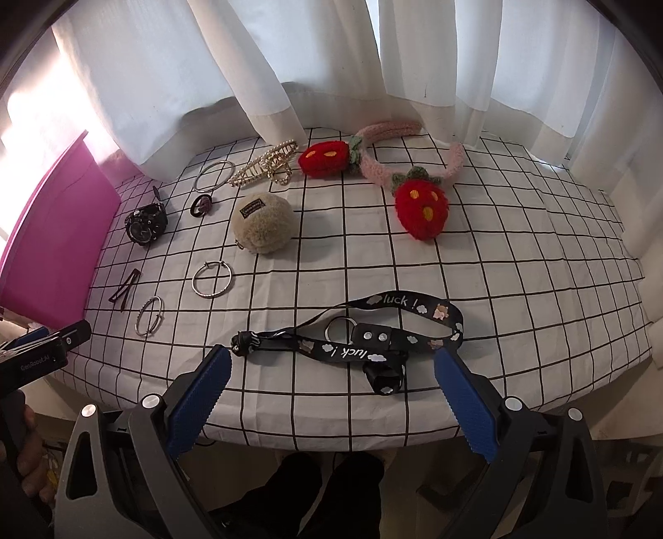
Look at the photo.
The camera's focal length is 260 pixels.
**Tell me how far into the scene the strawberry headband @ (414, 187) sits, measured from the camera. In inches, please. Just the number.**
9.5

**Find the distance between pixel (148, 178) and the camera. In inches, please. Just the number.**
15.4

